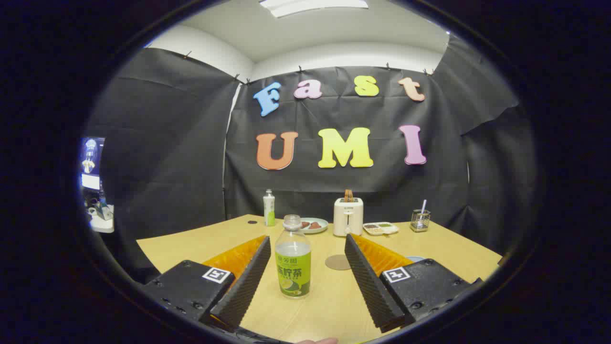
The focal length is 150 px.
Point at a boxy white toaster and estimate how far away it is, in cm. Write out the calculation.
Position in the image: (348, 217)
Edge pixels: (333, 217), (363, 217)
Apparent size = 363 - 333 = 30 px
Real size ~ 12.0 cm
Distance from the camera = focal length * real size / apparent size = 150 * 12.0 / 30 = 60.0 cm
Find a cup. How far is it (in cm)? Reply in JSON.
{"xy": [415, 258], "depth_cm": 29.3}
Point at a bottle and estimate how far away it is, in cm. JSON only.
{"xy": [293, 260], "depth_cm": 19.3}
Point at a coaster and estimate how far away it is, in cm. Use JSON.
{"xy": [338, 261], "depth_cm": 36.2}
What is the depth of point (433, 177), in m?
0.76
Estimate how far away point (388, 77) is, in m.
0.88
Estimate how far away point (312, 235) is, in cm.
61.3
